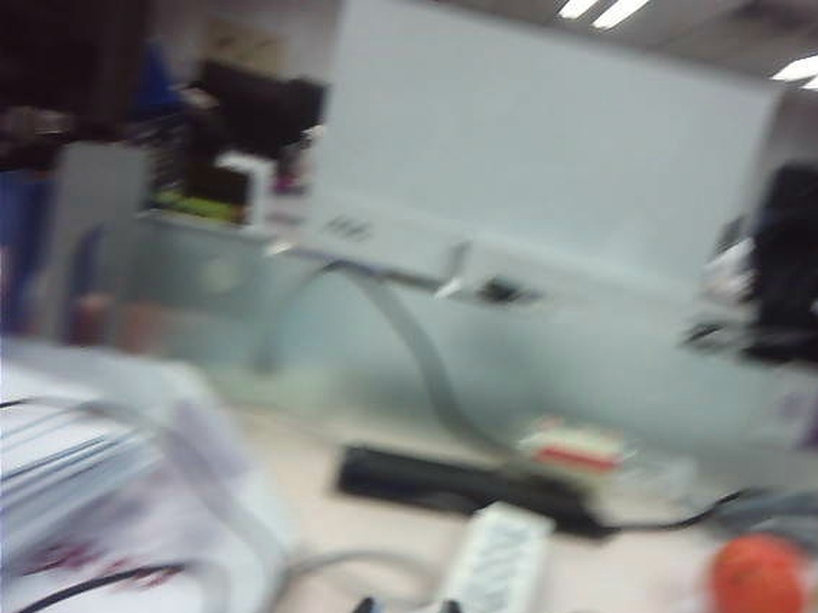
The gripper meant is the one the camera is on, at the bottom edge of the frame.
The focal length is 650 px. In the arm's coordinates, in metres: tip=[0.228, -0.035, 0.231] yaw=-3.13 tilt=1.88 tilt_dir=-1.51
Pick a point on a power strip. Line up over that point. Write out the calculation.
Power strip: at (498, 561)
Where the gripper would land: below the image
Offset right in the image ≈ 0.062 m
Offset up in the image ≈ 0.341 m
Image right, in the arm's axes = (cos(yaw), sin(yaw)) = (cos(-3.13), sin(-3.13)) = (-1.000, -0.012)
Image up, in the arm's axes = (-sin(yaw), cos(yaw)) = (0.012, -1.000)
Move = offset right × image right + offset up × image up = 0.062 × (-1.000, -0.012) + 0.341 × (0.012, -1.000) = (-0.058, -0.342) m
Target = tip + move = (0.228, -0.035) + (-0.058, -0.342) = (0.170, -0.377) m
Distance to move = √((-0.058)² + (-0.342)²) = 0.347 m
Lined up before the move (within 0.02 m)? 0.347 ≥ 0.02, so no
